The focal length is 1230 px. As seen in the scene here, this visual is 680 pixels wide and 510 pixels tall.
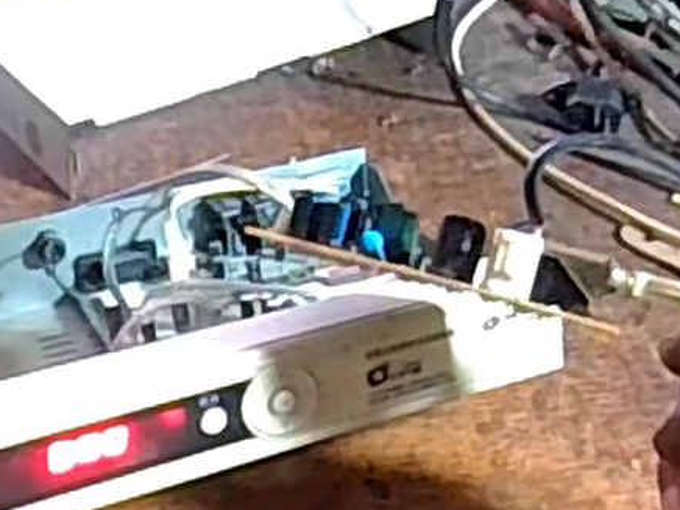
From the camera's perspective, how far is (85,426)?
348 millimetres

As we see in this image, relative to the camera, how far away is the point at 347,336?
37.0 cm

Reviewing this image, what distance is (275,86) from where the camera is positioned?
2.064ft

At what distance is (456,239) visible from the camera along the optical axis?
32.8cm

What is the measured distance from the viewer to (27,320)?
1.562ft

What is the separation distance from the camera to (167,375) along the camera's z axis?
36.0cm

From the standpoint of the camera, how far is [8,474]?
0.340 metres

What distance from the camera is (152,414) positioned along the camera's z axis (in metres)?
0.353

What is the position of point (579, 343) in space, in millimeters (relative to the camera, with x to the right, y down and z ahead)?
(92, 34, 475)

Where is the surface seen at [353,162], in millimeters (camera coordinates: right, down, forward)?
(6, -39, 519)

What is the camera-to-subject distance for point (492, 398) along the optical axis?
0.454 metres
